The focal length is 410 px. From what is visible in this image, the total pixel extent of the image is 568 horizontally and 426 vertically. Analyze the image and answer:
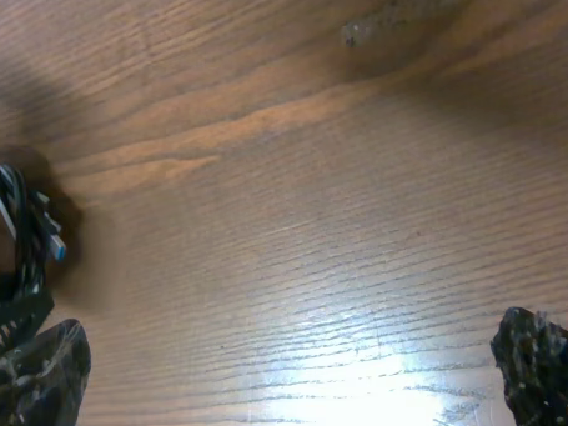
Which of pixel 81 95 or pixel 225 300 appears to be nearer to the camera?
pixel 225 300

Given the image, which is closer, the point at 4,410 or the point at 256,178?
the point at 4,410

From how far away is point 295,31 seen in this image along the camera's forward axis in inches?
9.88

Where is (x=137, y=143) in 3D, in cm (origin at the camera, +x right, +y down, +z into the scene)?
(-10.3, -4.9, 28.5)

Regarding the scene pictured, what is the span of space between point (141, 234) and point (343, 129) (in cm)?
15.7

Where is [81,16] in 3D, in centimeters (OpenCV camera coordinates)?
(-14.9, -14.5, 29.5)

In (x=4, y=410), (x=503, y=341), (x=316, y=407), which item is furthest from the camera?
(x=316, y=407)

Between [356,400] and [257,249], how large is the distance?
110 mm

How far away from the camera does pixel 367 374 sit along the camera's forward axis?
0.245 m

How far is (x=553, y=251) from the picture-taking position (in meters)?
0.215

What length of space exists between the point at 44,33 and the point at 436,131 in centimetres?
29.5

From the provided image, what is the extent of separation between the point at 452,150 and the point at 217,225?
151 millimetres

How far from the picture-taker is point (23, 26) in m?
0.311

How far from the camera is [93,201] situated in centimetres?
29.6

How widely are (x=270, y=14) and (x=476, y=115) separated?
140 millimetres

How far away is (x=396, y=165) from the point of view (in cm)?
23.7

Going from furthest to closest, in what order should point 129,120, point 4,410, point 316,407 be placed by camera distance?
point 129,120 > point 316,407 > point 4,410

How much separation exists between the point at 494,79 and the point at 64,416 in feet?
0.792

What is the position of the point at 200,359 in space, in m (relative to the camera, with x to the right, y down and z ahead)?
(-0.057, 0.100, 0.276)

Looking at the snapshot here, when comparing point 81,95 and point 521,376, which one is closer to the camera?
point 521,376

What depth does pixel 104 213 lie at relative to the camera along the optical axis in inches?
11.59

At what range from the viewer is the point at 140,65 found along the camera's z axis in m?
0.283

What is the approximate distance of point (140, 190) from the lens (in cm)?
28.5
